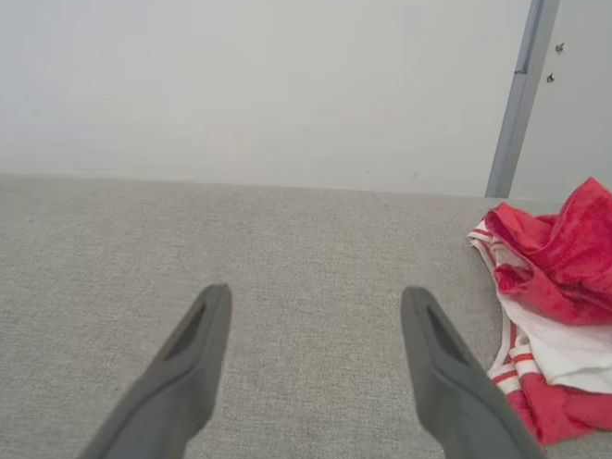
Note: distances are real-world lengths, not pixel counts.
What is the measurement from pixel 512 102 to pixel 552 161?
117mm

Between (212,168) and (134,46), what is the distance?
17.7 cm

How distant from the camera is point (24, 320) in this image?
0.27 m

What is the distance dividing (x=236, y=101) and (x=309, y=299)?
370 mm

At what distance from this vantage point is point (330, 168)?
62.2 centimetres

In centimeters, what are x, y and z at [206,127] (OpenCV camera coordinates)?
(-13.0, -13.3, 59.4)

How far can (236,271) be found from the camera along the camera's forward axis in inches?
12.14

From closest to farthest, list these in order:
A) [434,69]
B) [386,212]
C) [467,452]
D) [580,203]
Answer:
[467,452] < [580,203] < [386,212] < [434,69]

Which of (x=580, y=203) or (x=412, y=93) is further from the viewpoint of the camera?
(x=412, y=93)

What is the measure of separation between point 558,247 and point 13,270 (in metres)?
0.35

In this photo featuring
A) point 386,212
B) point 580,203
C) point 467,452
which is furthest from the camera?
point 386,212

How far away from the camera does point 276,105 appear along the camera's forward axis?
58.0 cm

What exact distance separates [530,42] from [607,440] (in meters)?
0.51

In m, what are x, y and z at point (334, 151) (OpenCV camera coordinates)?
(0.039, -0.104, 0.609)

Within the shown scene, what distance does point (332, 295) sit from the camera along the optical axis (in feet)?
0.95

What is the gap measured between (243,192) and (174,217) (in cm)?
7.6

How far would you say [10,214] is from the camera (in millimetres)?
379

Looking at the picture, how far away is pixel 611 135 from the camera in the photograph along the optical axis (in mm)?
628

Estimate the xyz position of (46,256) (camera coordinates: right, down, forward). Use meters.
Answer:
(-0.182, 0.019, 0.320)

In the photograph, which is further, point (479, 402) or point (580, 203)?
point (580, 203)

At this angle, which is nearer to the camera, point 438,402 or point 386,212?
point 438,402

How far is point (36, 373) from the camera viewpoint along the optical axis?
0.771 feet

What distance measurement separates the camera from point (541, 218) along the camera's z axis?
0.31 meters
